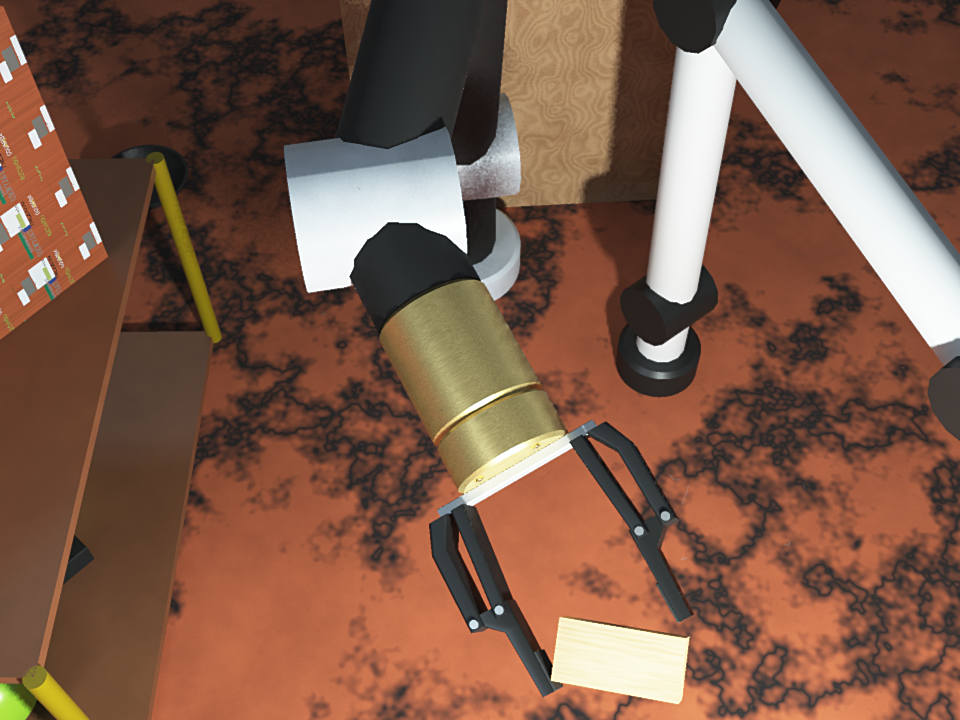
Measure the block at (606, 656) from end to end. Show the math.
Real size ≈ 6.4 cm
Opposite edges: (555, 648), (684, 670)
Size in the image = √((684 − 555)² + (670 − 648)²) = 131 px
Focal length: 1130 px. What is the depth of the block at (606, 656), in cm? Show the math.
Distance = focal length × real size ÷ size in the image = 1130 × 6.4 ÷ 131 = 55.2 cm
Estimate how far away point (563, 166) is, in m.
1.059
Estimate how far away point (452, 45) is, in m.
0.629
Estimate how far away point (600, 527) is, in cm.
89.3
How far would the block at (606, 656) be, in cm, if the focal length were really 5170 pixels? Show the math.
Distance = focal length × real size ÷ size in the image = 5170 × 6.4 ÷ 131 = 252.6 cm
